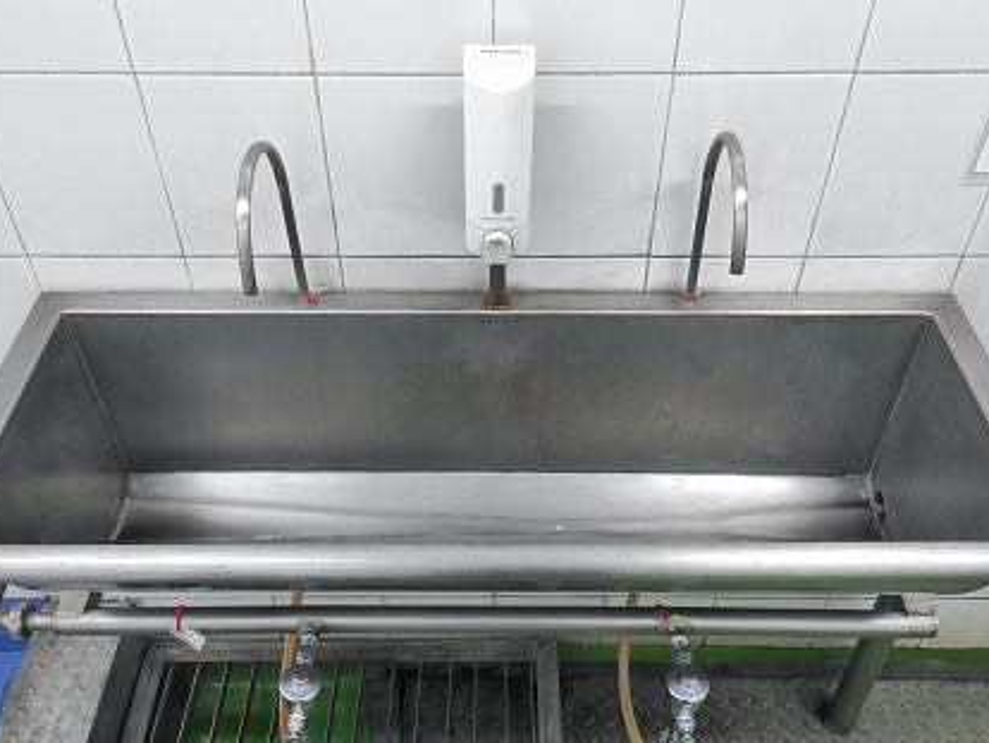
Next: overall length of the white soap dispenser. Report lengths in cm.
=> 24.0 centimetres, roughly.
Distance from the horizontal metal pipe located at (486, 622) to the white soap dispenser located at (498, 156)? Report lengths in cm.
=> approx 46.2 centimetres
